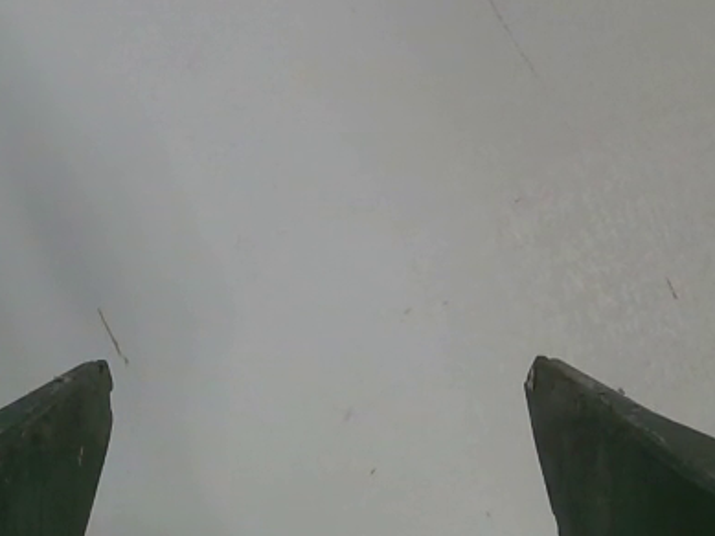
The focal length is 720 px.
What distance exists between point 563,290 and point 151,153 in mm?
180

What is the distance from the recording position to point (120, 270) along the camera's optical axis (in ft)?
0.932

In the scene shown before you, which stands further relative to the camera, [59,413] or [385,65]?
[385,65]

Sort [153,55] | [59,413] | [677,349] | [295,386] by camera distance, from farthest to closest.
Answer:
[677,349] → [295,386] → [153,55] → [59,413]

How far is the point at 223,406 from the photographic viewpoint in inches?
11.62

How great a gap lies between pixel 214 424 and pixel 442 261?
11.7cm

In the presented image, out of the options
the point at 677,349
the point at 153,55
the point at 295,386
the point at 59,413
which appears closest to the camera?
the point at 59,413

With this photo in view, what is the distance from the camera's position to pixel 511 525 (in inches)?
12.54

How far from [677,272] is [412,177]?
124 mm

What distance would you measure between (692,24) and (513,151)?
0.300ft

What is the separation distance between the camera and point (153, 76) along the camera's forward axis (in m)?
0.279

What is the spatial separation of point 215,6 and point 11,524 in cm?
22.5

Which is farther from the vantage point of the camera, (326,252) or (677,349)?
(677,349)

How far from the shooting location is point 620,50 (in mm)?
302

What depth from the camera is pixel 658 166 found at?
0.310 meters

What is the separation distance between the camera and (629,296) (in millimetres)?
314

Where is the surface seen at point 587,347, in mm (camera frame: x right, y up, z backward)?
(99, -35, -314)

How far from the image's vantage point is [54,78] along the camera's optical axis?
274mm

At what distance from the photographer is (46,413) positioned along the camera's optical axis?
117 millimetres

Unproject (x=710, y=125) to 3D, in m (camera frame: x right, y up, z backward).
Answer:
(0.149, 0.060, -0.311)

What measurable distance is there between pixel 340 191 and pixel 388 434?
105 mm

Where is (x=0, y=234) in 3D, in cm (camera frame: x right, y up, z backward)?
(-14.1, 1.3, -27.7)

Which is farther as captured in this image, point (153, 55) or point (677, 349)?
point (677, 349)
